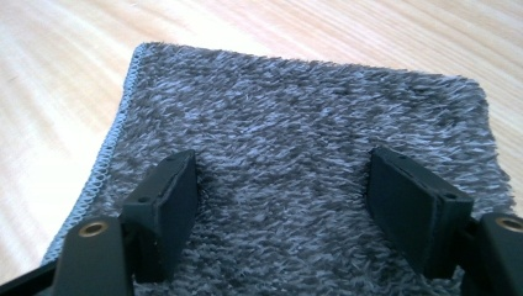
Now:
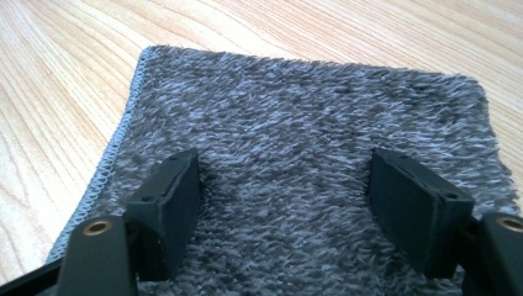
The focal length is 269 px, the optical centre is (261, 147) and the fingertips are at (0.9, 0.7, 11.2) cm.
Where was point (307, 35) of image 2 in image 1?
[285, 35]
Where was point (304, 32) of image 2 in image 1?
[282, 32]
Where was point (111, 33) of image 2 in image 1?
[80, 34]
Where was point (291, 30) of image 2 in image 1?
[269, 29]
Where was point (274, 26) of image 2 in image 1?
[252, 26]
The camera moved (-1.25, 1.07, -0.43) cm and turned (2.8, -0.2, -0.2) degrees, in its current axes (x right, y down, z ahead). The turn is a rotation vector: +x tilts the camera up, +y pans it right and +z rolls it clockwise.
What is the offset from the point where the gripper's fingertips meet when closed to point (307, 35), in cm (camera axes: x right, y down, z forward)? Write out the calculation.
Same point in image 1: (285, 35)
Lens distortion: small
With the camera's turn undone = (285, 35) rotated by (-2.8, 0.2, 0.2) degrees = (286, 50)
Shift in x = 286 − 307 = -21 px
Pixels from centre = 286 − 261 = 25 px
Depth = (focal length × move right − pixels from centre × move ahead) ÷ shift = (269 × (-1.25) − 25 × (-0.43)) ÷ (-21) = (-336.25 − (-10.75)) ÷ (-21) = -325.5 ÷ (-21) = 15.5 cm
Right of the camera = (x − centre x) × depth ÷ focal length = (307 − 261) × 15.5 ÷ 269 = 2.7 cm
Down from the camera = (y − centre y) × depth ÷ focal length = (35 − 147) × 15.5 ÷ 269 = -6.5 cm
From the fingertips = (right, down, depth) − fingertips = (2.7, -6.5, 15.5) − (0.9, 0.7, 11.2) = (1.8, -7.2, 4.3) cm
Between the fingers? no
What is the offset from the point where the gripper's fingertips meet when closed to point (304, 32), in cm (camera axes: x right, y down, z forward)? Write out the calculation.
Same point in image 1: (282, 32)
Lens distortion: small
With the camera's turn undone = (282, 32) rotated by (-2.8, 0.2, 0.2) degrees = (283, 47)
Shift in x = 283 − 304 = -21 px
Pixels from centre = 283 − 261 = 22 px
Depth = (focal length × move right − pixels from centre × move ahead) ÷ shift = (269 × (-1.25) − 22 × (-0.43)) ÷ (-21) = (-336.25 − (-9.46)) ÷ (-21) = -326.79 ÷ (-21) = 15.6 cm
Right of the camera = (x − centre x) × depth ÷ focal length = (304 − 261) × 15.6 ÷ 269 = 2.5 cm
Down from the camera = (y − centre y) × depth ÷ focal length = (32 − 147) × 15.6 ÷ 269 = -6.7 cm
From the fingertips = (right, down, depth) − fingertips = (2.5, -6.7, 15.6) − (0.9, 0.7, 11.2) = (1.6, -7.4, 4.4) cm
Between the fingers? no
